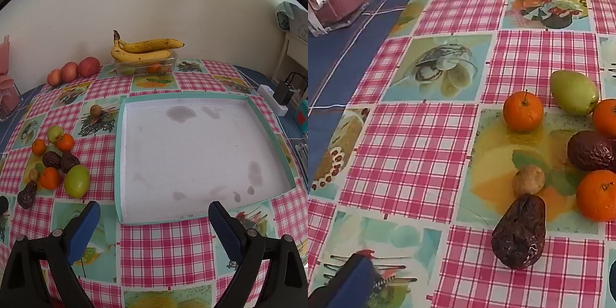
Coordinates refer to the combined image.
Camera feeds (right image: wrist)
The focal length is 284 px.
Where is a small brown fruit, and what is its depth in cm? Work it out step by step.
Pixel: (528, 181)
Opposite edges: (512, 183), (545, 177)
Size in pixels = sqrt((545 - 512)**2 + (183 - 177)**2) = 34 px
Actual size ~ 2.6 cm
Distance = focal length * actual size / size in pixels = 284 * 2.6 / 34 = 21.7 cm
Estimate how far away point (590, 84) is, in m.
0.226
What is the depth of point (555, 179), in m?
0.225
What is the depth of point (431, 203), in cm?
23.2
